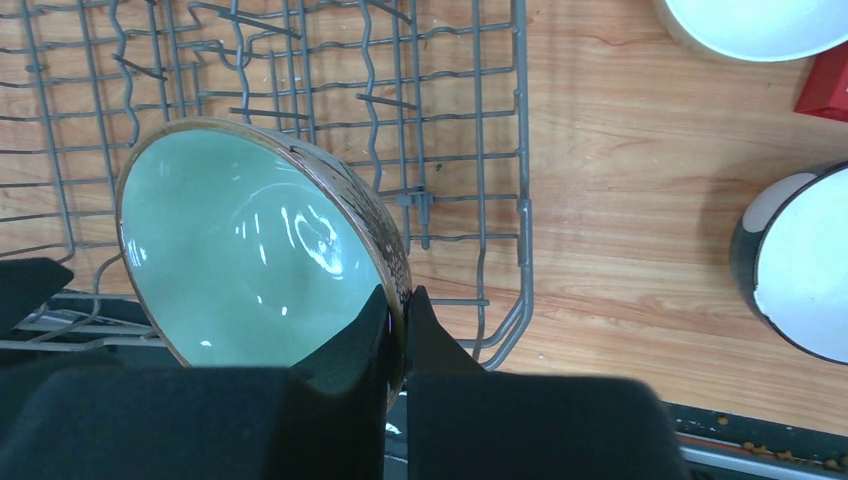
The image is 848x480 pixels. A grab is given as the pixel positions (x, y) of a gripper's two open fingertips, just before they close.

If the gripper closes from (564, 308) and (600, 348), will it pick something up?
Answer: No

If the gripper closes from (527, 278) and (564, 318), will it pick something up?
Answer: No

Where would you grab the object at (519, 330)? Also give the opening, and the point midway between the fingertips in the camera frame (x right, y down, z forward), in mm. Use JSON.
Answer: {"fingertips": [[497, 313], [528, 340]], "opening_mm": 29, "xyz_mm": [67, 64, 309]}

